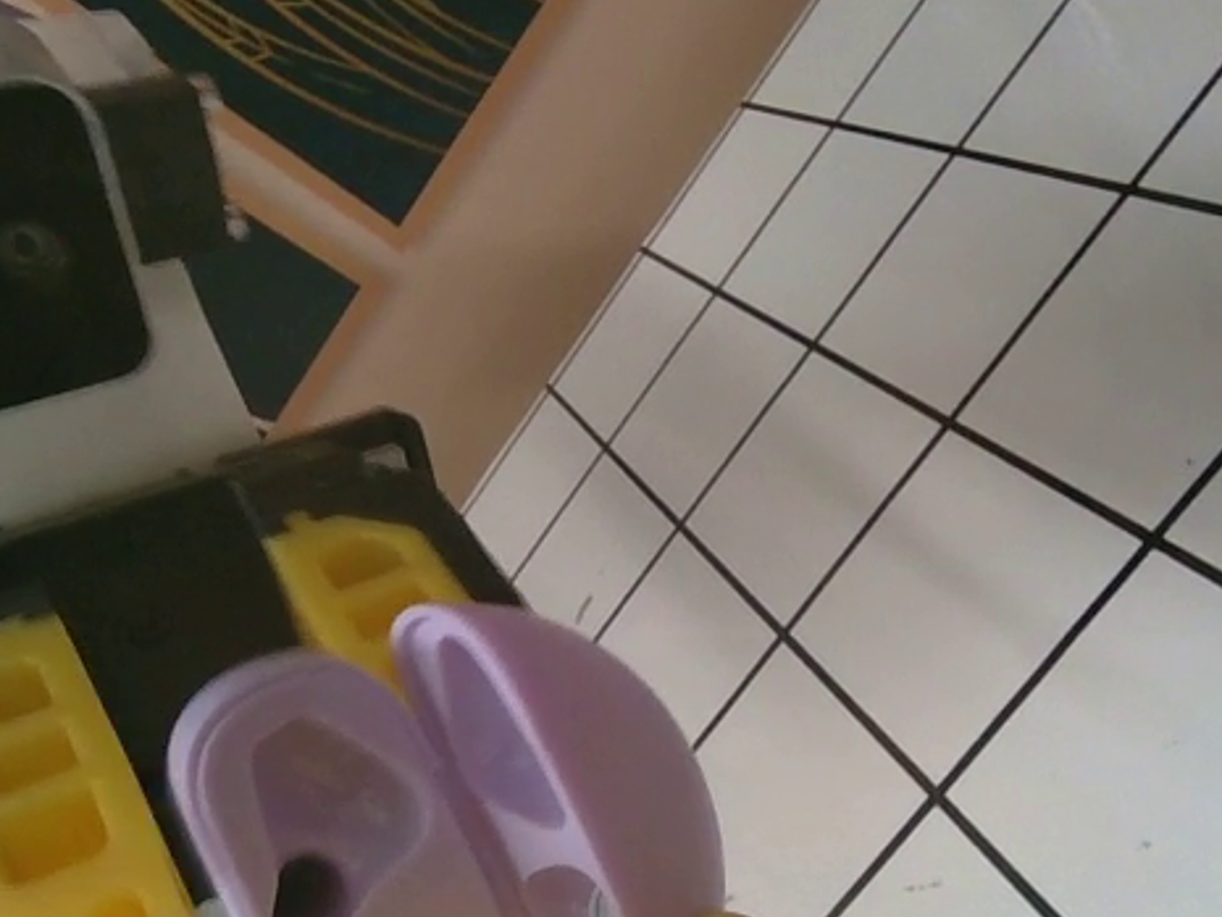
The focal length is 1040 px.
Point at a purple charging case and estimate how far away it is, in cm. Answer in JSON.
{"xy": [395, 844], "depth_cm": 9.3}
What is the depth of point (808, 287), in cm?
48.3
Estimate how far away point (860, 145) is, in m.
0.498
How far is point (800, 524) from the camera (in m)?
0.423
